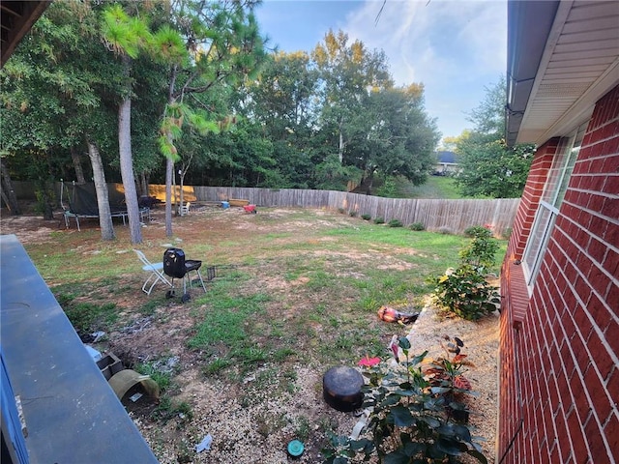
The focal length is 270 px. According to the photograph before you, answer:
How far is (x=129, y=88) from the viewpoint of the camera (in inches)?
262

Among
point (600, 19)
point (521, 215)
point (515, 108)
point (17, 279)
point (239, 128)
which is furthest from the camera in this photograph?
point (239, 128)

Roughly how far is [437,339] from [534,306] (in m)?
1.84

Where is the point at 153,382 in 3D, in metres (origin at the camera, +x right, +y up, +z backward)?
(-1.46, -1.41, -2.53)

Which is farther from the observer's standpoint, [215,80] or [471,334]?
[215,80]

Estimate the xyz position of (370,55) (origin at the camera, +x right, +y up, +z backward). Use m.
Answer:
(4.10, 11.78, -18.06)

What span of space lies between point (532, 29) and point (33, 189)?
2260 centimetres

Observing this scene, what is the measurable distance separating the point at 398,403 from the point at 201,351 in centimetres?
250

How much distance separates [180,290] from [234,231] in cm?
542

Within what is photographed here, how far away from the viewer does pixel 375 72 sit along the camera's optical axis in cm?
1842

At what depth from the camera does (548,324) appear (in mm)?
1154

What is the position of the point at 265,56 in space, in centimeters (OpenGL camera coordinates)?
(-121, 483, -744)

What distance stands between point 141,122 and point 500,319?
981cm

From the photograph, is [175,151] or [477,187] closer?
[175,151]

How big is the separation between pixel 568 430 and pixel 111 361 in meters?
3.34

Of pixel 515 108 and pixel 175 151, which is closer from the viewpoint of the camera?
pixel 515 108

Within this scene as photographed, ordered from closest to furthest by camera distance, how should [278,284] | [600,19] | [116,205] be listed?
1. [600,19]
2. [278,284]
3. [116,205]

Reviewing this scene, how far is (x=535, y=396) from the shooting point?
3.52 ft

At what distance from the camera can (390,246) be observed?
8289 mm

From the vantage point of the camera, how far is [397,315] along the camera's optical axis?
388cm

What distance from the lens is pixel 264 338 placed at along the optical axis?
348 cm

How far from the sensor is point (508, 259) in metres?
3.84

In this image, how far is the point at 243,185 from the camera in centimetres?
1919
